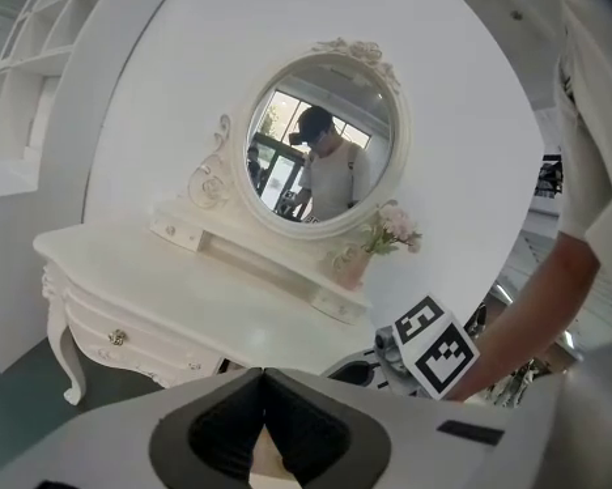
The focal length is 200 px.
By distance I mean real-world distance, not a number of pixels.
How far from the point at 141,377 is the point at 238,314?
1.519 feet

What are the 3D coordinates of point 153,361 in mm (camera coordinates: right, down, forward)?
(-297, 229, 273)

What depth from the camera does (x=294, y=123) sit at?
2.010ft

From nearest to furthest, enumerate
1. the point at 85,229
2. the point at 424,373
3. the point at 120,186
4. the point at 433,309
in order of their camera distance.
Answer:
the point at 424,373, the point at 433,309, the point at 85,229, the point at 120,186

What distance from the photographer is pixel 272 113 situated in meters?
0.59

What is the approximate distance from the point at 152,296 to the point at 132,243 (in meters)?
0.21

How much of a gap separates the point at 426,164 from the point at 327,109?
15.11 inches

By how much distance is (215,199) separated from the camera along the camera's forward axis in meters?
0.59

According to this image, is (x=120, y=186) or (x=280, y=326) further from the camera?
(x=120, y=186)

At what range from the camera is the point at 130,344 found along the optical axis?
0.833 feet

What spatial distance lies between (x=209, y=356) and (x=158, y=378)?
0.546 ft

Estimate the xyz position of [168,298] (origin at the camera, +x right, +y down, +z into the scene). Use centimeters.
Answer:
(-25.4, 9.7, 29.9)

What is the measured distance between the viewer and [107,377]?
1.316ft

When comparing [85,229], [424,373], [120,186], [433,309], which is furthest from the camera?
[120,186]

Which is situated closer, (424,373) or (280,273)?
(424,373)

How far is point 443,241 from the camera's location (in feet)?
2.42

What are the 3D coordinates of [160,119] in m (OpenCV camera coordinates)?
(-0.482, -0.466, 0.531)

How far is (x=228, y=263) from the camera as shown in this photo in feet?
1.86

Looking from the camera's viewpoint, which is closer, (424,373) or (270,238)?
(424,373)

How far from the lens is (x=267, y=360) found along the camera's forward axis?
304 mm

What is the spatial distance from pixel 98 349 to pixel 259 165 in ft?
2.24

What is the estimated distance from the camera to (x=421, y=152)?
64.8 centimetres
